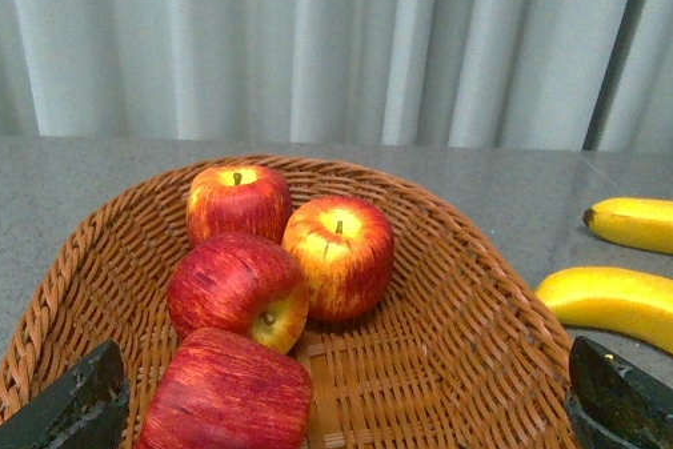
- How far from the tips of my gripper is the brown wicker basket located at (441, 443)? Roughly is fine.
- 18 cm.
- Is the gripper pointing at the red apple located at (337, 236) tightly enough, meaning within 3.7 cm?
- No.
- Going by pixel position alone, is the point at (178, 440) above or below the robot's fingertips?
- Below.
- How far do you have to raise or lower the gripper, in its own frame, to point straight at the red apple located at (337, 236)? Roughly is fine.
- Down 8 cm.
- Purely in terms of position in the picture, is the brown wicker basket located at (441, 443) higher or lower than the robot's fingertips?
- Lower.
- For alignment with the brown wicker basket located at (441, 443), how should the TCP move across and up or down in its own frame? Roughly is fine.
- Right 6 cm; down 14 cm.
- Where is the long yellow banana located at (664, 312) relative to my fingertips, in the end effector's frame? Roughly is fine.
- Right 22 cm; down 13 cm; forward 17 cm.
